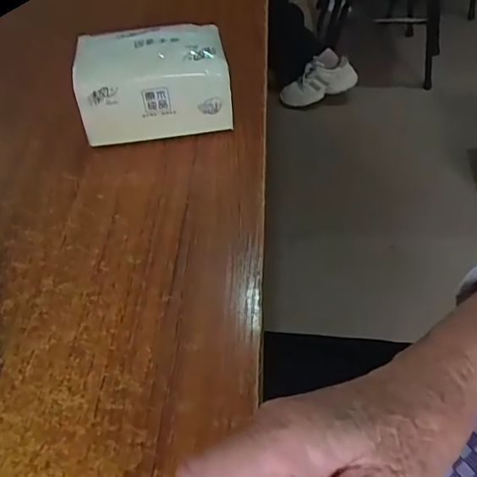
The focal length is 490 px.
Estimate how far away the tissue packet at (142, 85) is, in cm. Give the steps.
Endpoints: (73, 92), (229, 74)
Real size ≈ 14.6 cm
Apparent size = sqrt((229 - 73)^2 + (92 - 74)^2) = 157 px
Distance from the camera = focal length * real size / apparent size = 490 * 14.6 / 157 = 45.6 cm
